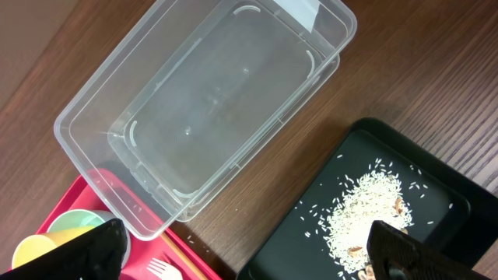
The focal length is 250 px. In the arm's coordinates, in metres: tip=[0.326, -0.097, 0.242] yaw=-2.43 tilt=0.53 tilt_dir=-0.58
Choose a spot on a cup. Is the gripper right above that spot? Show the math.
Cup: pixel (36, 244)
Where the gripper would land: (277, 179)
Offset right in the picture ≈ -0.286 m
Offset up in the picture ≈ -0.077 m
Picture right, in the arm's axes = (cos(yaw), sin(yaw)) = (cos(-2.43), sin(-2.43)) = (-0.757, -0.653)
Picture up, in the arm's axes = (-sin(yaw), cos(yaw)) = (0.653, -0.757)
Move = offset right × picture right + offset up × picture up = -0.286 × (-0.757, -0.653) + (-0.077) × (0.653, -0.757) = (0.166, 0.245) m
Goal = tip + move = (0.326, -0.097) + (0.166, 0.245) = (0.492, 0.148) m
Distance to move = √(0.166² + 0.245²) = 0.296 m
Lined up (within 0.02 m)? 0.296 ≥ 0.02, so no
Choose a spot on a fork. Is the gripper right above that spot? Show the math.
Fork: pixel (159, 267)
Where the gripper would land: (277, 179)
Offset right in the picture ≈ -0.168 m
Offset up in the picture ≈ -0.129 m
Picture right, in the arm's axes = (cos(yaw), sin(yaw)) = (cos(-2.43), sin(-2.43)) = (-0.757, -0.653)
Picture up, in the arm's axes = (-sin(yaw), cos(yaw)) = (0.653, -0.757)
Move = offset right × picture right + offset up × picture up = -0.168 × (-0.757, -0.653) + (-0.129) × (0.653, -0.757) = (0.043, 0.207) m
Goal = tip + move = (0.326, -0.097) + (0.043, 0.207) = (0.369, 0.110) m
Distance to move = √(0.043² + 0.207²) = 0.211 m
Lined up (within 0.02 m)? 0.211 ≥ 0.02, so no
